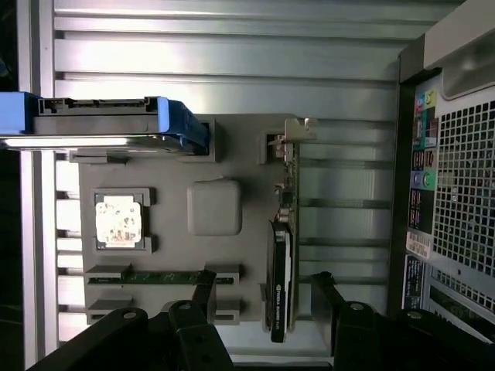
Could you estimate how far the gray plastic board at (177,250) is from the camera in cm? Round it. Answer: ~31 centimeters
